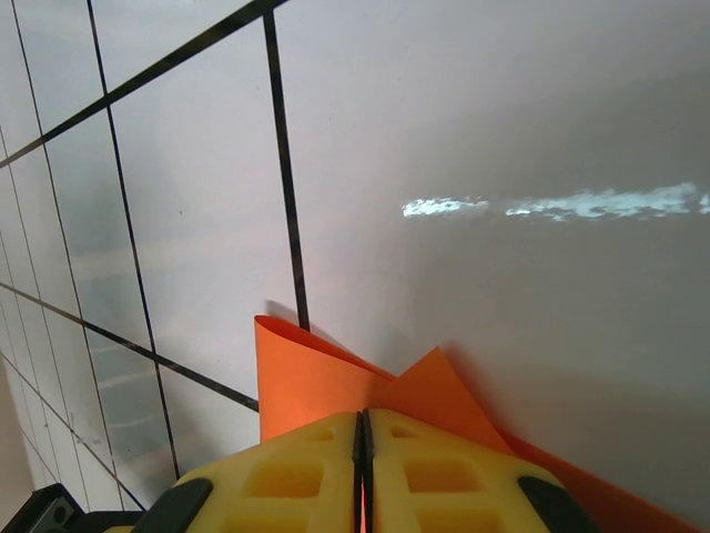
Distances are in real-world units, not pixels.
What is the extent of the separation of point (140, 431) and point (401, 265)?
19.1 cm

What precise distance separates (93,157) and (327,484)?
177 mm

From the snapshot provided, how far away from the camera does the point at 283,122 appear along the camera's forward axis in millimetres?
96

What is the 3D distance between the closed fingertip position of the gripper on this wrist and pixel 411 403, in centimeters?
1.5

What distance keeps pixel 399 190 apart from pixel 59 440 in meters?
0.437

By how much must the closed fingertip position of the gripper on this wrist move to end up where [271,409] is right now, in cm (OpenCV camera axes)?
(-2.5, 0.3, 2.6)

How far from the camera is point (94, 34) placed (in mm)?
155

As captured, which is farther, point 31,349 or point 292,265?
point 31,349

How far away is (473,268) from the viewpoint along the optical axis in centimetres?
7.1

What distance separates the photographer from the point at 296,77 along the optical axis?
90mm

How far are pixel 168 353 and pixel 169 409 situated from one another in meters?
0.028

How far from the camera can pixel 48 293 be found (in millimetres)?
292

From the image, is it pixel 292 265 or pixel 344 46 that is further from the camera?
pixel 292 265

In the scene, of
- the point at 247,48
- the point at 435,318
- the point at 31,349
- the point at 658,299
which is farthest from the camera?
the point at 31,349

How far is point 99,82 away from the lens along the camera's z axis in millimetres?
161

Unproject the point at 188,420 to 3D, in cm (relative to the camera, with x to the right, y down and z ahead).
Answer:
(-6.4, 5.7, 16.8)

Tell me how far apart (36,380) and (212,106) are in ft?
1.352

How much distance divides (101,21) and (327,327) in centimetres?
13.7

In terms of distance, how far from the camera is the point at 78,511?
18.7 cm

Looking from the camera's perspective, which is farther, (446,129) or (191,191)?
(191,191)

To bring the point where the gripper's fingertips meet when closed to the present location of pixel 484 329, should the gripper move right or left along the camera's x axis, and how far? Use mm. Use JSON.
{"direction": "right", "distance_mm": 19}

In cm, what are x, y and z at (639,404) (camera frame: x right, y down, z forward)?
(3.8, 1.8, 5.8)

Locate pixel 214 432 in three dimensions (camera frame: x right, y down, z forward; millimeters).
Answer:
(-49, 57, 153)

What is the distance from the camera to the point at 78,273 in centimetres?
23.2

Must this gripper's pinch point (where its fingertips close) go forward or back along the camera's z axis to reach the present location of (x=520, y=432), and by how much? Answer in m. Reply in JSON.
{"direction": "back", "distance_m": 0.022}

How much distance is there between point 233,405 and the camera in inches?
5.47

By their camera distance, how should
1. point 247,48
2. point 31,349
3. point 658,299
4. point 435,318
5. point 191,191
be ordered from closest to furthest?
point 658,299 → point 435,318 → point 247,48 → point 191,191 → point 31,349
